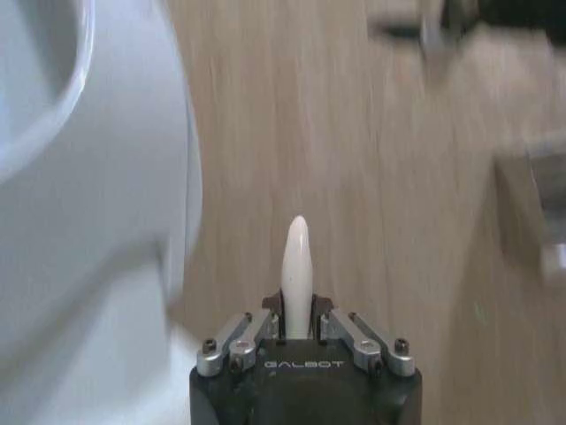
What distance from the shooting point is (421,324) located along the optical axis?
467 mm

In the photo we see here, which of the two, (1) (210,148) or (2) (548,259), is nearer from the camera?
(2) (548,259)

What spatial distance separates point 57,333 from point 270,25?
1.566ft

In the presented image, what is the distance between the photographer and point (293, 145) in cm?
50.8

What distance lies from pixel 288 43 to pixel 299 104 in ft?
0.271

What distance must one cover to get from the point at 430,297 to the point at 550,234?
0.558ft

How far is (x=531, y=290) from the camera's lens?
0.424 metres

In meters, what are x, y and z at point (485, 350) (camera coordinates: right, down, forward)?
(0.314, 0.157, 0.445)

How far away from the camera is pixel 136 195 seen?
0.195 m

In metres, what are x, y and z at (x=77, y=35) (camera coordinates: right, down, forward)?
(-0.124, -0.081, 0.170)

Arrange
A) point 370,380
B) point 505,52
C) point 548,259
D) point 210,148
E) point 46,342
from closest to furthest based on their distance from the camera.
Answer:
1. point 370,380
2. point 46,342
3. point 548,259
4. point 505,52
5. point 210,148

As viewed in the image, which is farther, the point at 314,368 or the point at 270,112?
the point at 270,112

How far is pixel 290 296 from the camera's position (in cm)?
18.2

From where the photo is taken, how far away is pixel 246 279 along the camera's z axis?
0.546 metres

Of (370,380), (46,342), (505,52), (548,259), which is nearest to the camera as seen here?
(370,380)

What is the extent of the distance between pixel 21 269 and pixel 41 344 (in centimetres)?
3.4

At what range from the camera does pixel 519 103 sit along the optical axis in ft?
1.368

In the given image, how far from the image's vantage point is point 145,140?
0.199 m

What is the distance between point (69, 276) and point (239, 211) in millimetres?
392

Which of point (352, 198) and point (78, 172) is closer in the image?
point (78, 172)

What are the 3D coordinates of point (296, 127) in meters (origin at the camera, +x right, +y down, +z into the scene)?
(0.020, -0.118, 0.504)

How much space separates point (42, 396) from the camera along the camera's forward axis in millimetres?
152

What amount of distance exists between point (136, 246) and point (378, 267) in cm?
38.6
